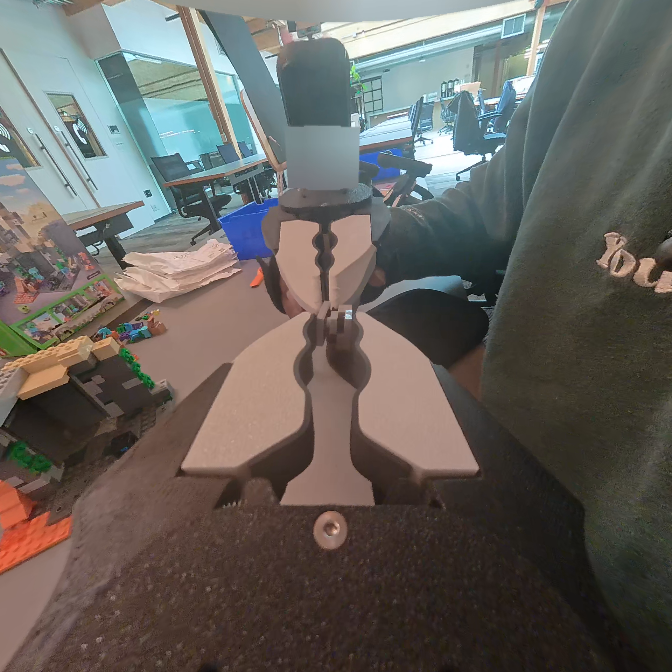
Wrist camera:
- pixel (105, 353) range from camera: 0.27 metres
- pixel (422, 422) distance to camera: 0.07 metres
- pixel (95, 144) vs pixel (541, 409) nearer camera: pixel (541, 409)
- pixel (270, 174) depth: 4.42 metres
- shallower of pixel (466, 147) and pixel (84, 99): pixel (466, 147)
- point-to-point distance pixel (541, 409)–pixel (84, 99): 6.76 metres
